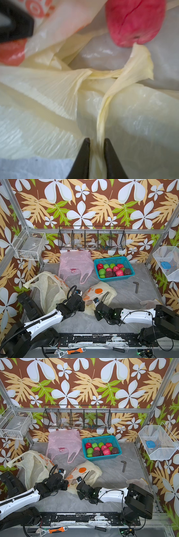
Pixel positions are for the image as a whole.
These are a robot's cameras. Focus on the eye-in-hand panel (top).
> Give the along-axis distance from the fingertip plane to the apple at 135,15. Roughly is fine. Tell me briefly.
6 centimeters or so.
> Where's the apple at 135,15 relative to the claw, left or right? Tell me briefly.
My answer: right.
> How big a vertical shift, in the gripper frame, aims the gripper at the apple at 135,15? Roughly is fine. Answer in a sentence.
Go 10 centimeters up.
